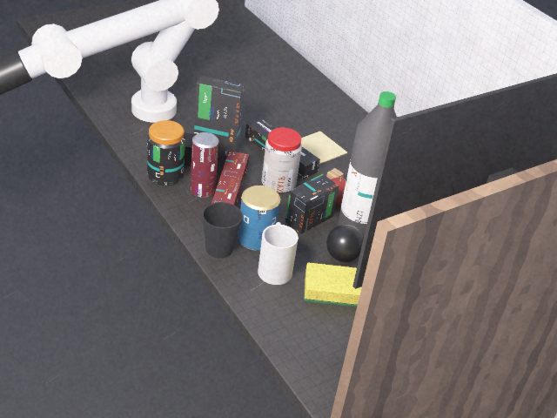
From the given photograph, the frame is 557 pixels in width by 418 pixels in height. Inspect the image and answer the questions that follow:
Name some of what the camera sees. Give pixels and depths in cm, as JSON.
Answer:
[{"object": "box", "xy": [219, 111], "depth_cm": 175.3}, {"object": "sponge", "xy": [331, 285], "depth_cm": 149.8}]

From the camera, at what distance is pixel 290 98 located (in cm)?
203.9

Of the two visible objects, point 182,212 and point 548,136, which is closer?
point 548,136

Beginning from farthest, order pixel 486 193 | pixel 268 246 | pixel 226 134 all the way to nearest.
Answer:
pixel 226 134 → pixel 268 246 → pixel 486 193

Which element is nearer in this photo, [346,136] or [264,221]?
[264,221]

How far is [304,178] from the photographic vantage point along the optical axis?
1.789m

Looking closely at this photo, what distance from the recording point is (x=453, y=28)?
1.835 m

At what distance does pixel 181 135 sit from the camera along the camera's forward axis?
166.3 centimetres

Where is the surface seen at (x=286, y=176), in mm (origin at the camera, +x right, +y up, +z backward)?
(17, 68, -1712)

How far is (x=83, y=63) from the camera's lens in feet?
6.776

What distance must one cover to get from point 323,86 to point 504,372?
93.0cm

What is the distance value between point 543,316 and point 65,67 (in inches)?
41.15

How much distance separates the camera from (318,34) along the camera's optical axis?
2.298 m

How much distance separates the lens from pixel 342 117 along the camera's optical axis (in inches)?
78.74

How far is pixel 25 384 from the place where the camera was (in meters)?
2.207

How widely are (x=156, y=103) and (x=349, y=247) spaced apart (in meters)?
0.618

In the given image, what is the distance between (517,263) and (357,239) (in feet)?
1.306

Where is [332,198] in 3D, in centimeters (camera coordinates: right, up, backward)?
(10.8, 2.2, -165.7)
